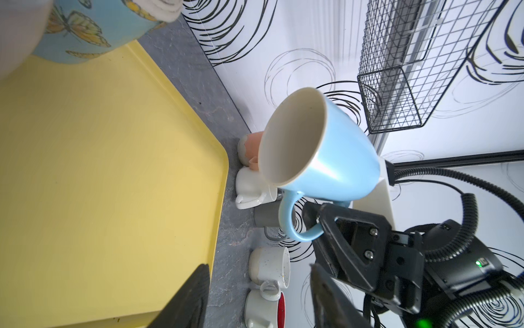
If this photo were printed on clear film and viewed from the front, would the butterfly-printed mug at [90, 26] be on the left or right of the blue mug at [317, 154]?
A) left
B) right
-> A
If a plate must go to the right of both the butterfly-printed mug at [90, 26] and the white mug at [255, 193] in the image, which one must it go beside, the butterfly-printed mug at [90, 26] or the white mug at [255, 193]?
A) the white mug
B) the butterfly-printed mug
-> A
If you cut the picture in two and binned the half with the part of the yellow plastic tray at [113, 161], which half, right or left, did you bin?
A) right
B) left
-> B
